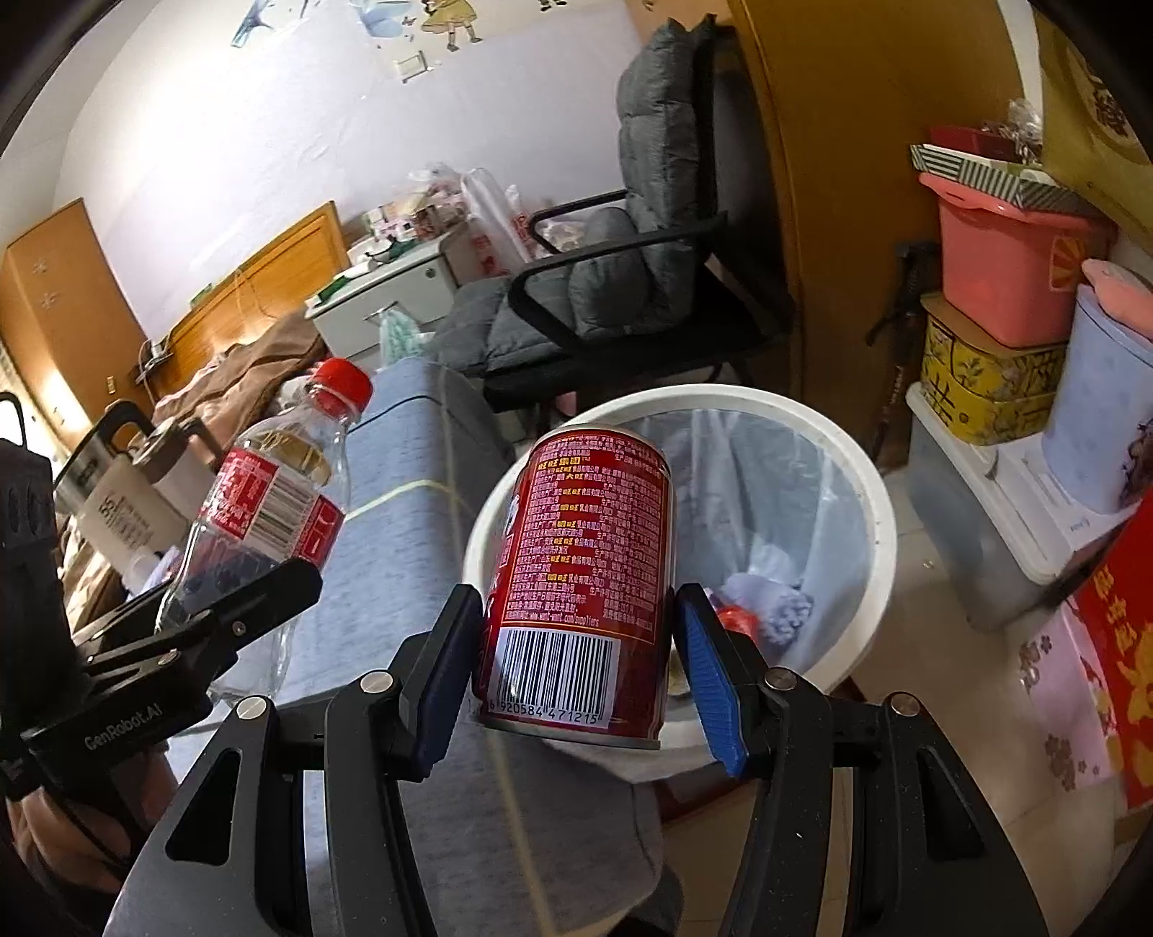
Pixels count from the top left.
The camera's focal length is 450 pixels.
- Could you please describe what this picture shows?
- A gripper holds a red can over a lined white trash bin while another gripper at the left holds a clear plastic bottle, in a cluttered bedroom with a grey cushioned chair and stacked storage containers.
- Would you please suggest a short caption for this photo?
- Tidying up a bedroom with a pair of grippers.
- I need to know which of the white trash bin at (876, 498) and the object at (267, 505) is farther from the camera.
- The white trash bin.
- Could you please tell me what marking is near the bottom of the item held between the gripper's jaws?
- There is a black-and-white barcode with digits printed beneath it.
